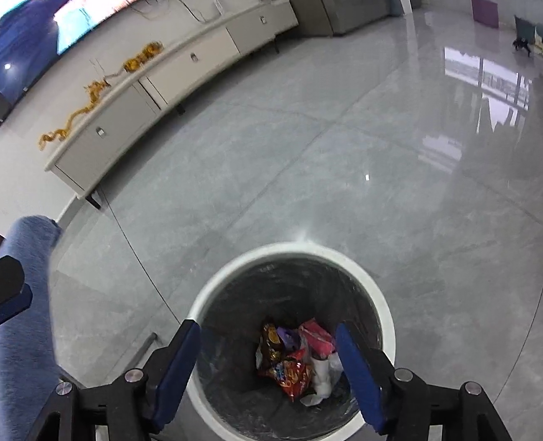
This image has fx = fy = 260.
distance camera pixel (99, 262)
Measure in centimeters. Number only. 90.6
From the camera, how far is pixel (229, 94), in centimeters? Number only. 131.7
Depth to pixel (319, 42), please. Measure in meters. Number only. 1.466
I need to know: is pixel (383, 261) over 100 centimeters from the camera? nope
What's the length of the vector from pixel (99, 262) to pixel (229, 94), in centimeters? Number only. 108.6
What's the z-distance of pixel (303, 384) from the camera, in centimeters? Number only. 32.9
